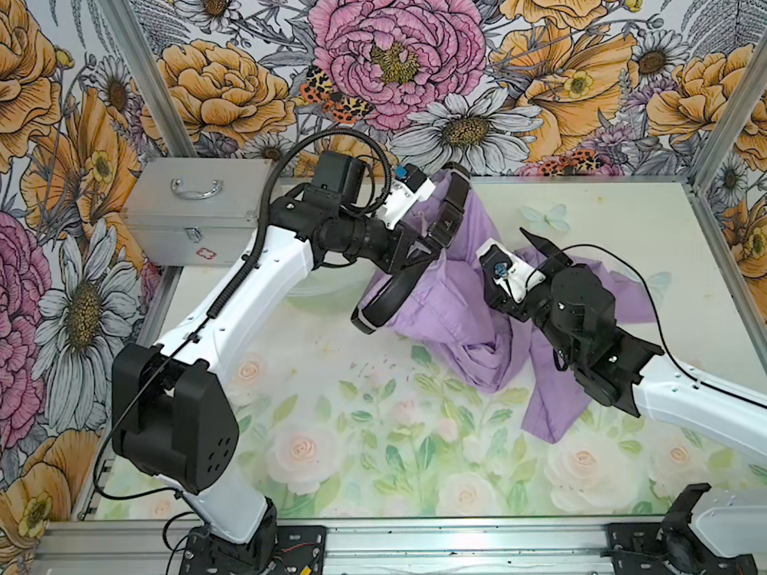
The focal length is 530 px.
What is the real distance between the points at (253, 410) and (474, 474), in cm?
38.5
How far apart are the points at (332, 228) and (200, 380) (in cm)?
23.2
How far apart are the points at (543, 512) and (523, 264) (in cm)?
40.5
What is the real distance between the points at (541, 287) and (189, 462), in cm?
45.2
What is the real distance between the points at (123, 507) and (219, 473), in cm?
44.1
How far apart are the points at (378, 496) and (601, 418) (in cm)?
38.6
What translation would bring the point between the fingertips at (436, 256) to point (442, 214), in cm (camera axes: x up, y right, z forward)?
6.3, 0.9, 1.3
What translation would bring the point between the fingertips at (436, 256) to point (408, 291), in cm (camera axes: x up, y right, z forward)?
-5.0, -4.2, -1.4
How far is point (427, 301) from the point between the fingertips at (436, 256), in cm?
6.8
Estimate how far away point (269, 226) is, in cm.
58.2
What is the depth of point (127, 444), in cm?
47.3
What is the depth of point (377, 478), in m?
0.828
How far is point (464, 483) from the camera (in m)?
0.820
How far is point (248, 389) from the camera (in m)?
0.915
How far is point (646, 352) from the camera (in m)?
0.608
